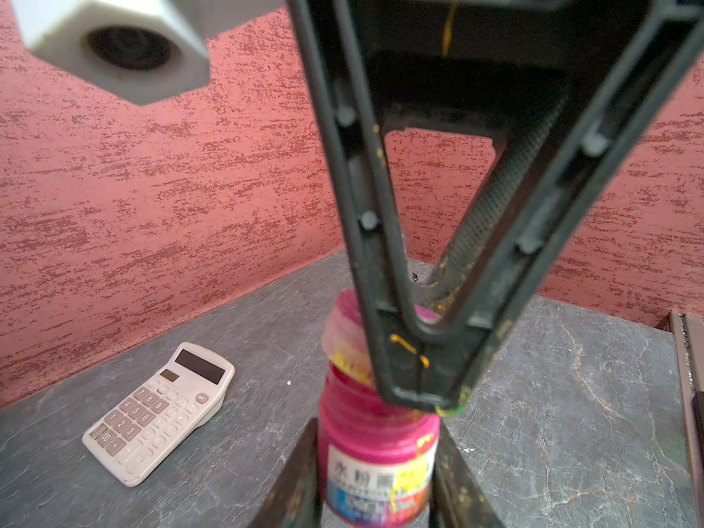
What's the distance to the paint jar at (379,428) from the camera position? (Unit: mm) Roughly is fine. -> 64 millimetres
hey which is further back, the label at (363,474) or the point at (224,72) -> the point at (224,72)
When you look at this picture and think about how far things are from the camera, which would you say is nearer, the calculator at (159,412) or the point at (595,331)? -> the calculator at (159,412)
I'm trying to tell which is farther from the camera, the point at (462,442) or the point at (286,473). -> the point at (462,442)
